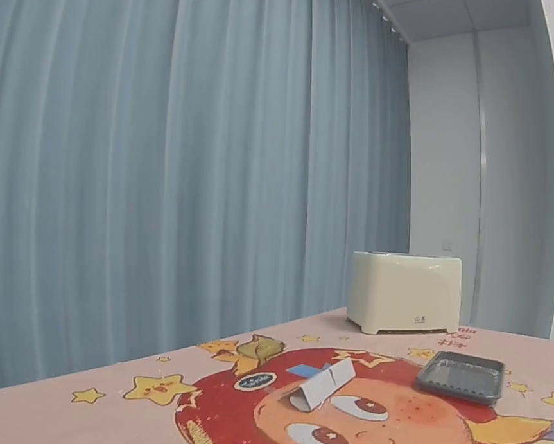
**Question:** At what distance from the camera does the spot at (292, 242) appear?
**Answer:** Roughly 1.53 meters.

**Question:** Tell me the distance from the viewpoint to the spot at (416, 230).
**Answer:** Roughly 2.80 meters.

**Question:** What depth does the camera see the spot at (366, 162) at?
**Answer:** Roughly 2.15 meters.

